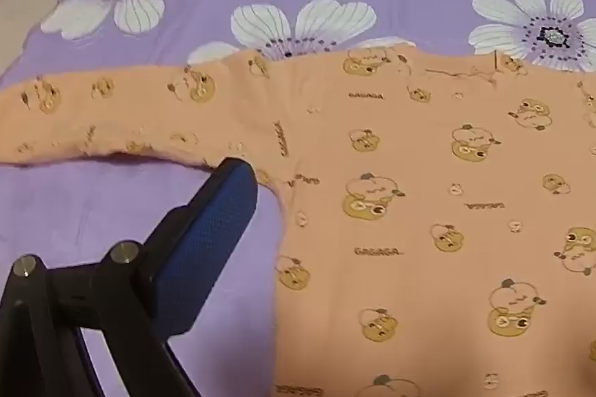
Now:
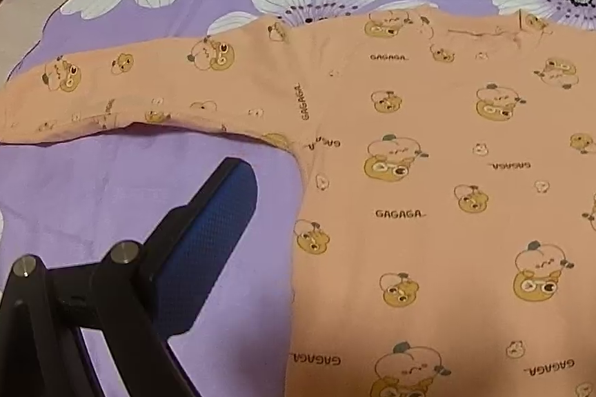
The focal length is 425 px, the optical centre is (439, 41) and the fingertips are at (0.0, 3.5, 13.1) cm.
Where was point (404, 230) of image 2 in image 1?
[382, 267]
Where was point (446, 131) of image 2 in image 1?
[423, 171]
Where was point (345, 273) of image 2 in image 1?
[325, 309]
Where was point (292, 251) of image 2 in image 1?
[274, 286]
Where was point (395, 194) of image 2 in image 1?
[373, 232]
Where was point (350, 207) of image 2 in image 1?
[329, 244]
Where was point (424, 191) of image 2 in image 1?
[401, 230]
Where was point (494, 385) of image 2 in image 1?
out of view
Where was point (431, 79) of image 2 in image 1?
[408, 119]
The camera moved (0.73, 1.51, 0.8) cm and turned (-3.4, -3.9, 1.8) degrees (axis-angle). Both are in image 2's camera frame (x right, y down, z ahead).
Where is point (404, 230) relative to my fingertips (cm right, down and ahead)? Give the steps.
In image 1: (382, 267)
Lens distortion: too large to triangulate
Depth by eye ≈ 26.8 cm
Right of the camera ≈ -2.4 cm
Down from the camera ≈ 12.8 cm
Offset = (right, down, depth) - fingertips = (-2.4, 12.8, 26.8) - (0.0, 3.5, 13.1) = (-2.4, 9.3, 13.7) cm
Would closing now pinch that exact spot? no
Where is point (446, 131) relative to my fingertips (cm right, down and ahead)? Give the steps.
In image 1: (423, 171)
Lens distortion: too large to triangulate
Depth by eye ≈ 34.4 cm
Right of the camera = (x - centre x) × depth / focal length = (446 - 439) × 34.4 / 425 = 0.6 cm
Down from the camera = (y - centre y) × depth / focal length = (131 - 41) × 34.4 / 425 = 7.3 cm
Offset = (right, down, depth) - fingertips = (0.6, 7.3, 34.4) - (0.0, 3.5, 13.1) = (0.6, 3.8, 21.3) cm
Would closing now pinch that exact spot? no
